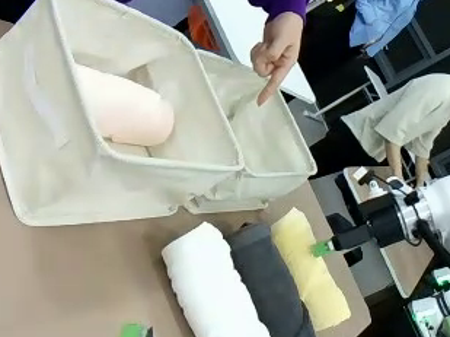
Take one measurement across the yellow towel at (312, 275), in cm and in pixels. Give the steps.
Real size: about 20.9 cm
Endpoints: (284, 216), (335, 324)
Size in the image = sqrt((335 - 284)^2 + (324 - 216)^2) = 119 px
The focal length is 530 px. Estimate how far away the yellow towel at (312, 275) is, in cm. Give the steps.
Distance = focal length * real size / size in the image = 530 * 20.9 / 119 = 93.1 cm
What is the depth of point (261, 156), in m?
0.999
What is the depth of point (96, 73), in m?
0.580
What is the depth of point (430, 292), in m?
2.255
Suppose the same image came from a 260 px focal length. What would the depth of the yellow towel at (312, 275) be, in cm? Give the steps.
Distance = focal length * real size / size in the image = 260 * 20.9 / 119 = 45.7 cm
